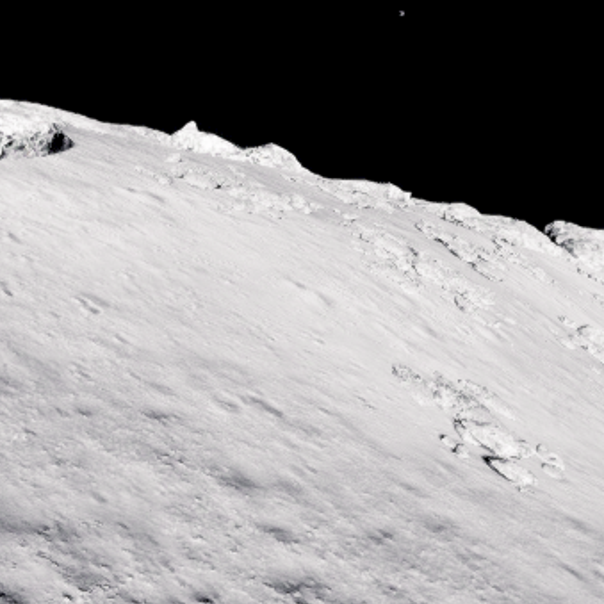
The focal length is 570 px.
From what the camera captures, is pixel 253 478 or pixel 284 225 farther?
pixel 284 225

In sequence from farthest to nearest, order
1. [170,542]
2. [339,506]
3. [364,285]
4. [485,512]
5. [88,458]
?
[364,285], [485,512], [339,506], [88,458], [170,542]

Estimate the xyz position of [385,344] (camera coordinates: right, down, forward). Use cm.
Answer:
(298, 137, 2021)

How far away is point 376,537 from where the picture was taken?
35.8 feet

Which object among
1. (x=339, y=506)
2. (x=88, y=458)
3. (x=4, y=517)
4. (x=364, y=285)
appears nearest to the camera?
(x=4, y=517)

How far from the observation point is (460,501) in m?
13.3

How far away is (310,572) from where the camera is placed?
30.9ft

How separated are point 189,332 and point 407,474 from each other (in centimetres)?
660

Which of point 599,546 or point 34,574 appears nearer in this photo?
point 34,574

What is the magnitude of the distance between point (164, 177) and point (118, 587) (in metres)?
21.7

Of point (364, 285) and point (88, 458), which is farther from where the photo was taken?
point (364, 285)

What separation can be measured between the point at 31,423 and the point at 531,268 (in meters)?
42.7

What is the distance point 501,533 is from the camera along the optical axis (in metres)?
12.7

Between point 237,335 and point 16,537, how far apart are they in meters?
9.21

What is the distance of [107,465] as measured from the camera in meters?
9.79

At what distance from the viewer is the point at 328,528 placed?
10.6 m

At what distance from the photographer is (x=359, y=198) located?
38.1 meters

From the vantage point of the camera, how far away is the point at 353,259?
26.8 meters

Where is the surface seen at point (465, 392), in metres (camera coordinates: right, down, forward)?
(5.45, 2.87, 19.16)

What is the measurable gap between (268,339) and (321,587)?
8605 mm

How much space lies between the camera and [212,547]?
907 centimetres

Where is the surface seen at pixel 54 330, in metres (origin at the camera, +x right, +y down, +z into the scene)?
(-5.40, 0.52, 13.18)

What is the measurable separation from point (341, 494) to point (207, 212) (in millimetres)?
16306
